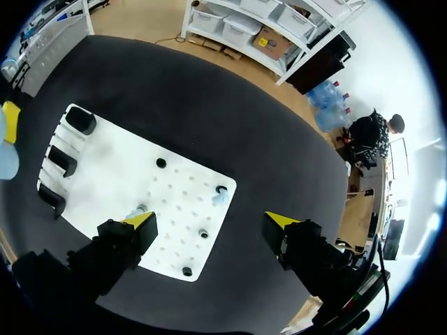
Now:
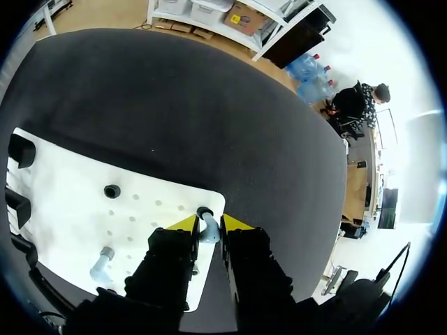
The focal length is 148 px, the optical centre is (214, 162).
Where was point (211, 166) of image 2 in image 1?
[231, 161]
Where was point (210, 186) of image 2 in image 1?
[228, 174]
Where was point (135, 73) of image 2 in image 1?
[184, 88]
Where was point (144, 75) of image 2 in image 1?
[191, 91]
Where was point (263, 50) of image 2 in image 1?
[287, 75]
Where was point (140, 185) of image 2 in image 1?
[182, 163]
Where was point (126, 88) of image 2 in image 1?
[177, 98]
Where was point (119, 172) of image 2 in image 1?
[167, 152]
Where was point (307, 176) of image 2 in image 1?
[305, 185]
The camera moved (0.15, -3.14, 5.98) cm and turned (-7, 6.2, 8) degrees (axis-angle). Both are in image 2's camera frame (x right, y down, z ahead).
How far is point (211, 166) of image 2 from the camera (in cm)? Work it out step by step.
Same point in image 1: (231, 161)
Lens distortion: small
With the camera's turn undone = (231, 161) rotated by (7, -6.2, -8) degrees = (213, 142)
Shift in y = 142 - 166 = -24 px
Pixels from centre = 142 - 162 = -20 px
Depth = (focal length · move down - pixels from centre · move ahead) / shift = (148 · (-3.14) - (-20) · 5.98) / (-24) = (-464.72 - (-119.6)) / (-24) = -345.12 / (-24) = 14.4 cm
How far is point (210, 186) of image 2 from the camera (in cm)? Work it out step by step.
Same point in image 1: (228, 174)
Lens distortion: small
With the camera's turn undone = (228, 174) rotated by (7, -6.2, -8) degrees = (212, 155)
Shift in y = 155 - 186 = -31 px
Pixels from centre = 155 - 162 = -7 px
Depth = (focal length · move down - pixels from centre · move ahead) / shift = (148 · (-3.14) - (-7) · 5.98) / (-31) = (-464.72 - (-41.86)) / (-31) = -422.86 / (-31) = 13.6 cm
